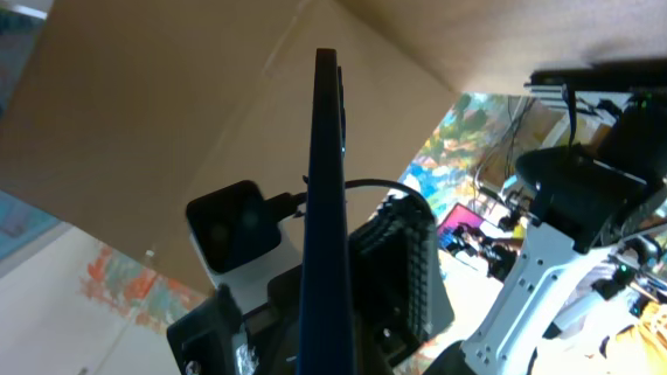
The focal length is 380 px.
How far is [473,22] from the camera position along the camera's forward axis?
495 millimetres

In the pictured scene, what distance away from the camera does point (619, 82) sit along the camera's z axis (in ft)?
1.258

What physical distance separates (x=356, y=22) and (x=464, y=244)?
1.793 m

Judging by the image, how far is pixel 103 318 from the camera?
221.2 cm

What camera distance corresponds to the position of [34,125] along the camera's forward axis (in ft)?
2.459

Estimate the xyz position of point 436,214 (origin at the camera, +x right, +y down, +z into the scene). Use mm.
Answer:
(643, 168, 2377)

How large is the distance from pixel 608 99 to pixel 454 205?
6.638ft

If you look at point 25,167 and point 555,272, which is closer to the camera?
point 555,272

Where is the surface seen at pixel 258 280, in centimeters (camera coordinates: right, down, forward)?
(-4.1, 5.1, 20.9)

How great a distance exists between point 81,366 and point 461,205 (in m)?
2.409

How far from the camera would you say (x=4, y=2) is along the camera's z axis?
0.574m

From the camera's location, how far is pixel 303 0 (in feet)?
2.416

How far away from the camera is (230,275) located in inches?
8.03

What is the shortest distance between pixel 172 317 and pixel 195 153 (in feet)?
6.040

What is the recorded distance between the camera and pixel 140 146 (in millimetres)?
780

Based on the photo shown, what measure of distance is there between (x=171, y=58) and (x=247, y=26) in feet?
0.531

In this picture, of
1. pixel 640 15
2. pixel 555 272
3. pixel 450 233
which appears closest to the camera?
pixel 640 15

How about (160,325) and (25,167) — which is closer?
(25,167)

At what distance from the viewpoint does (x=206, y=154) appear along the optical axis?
79.9 centimetres

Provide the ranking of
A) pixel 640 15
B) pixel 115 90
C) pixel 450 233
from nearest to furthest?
pixel 640 15 → pixel 115 90 → pixel 450 233

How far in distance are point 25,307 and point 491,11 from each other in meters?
2.363

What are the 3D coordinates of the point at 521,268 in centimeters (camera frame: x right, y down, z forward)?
(19.6, 8.4, 39.4)

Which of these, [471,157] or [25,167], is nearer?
[25,167]
